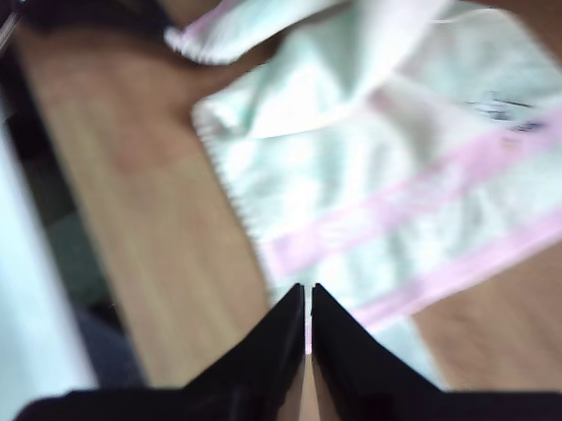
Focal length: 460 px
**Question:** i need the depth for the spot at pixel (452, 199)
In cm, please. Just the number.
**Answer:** 24.6

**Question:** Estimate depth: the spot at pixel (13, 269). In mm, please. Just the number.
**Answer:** 270

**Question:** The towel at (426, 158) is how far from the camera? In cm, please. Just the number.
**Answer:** 25.9

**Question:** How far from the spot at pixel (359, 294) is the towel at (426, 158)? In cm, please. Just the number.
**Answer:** 8.8

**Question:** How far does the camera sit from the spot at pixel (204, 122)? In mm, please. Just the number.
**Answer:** 296

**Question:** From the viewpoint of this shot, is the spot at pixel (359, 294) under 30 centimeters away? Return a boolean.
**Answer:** true

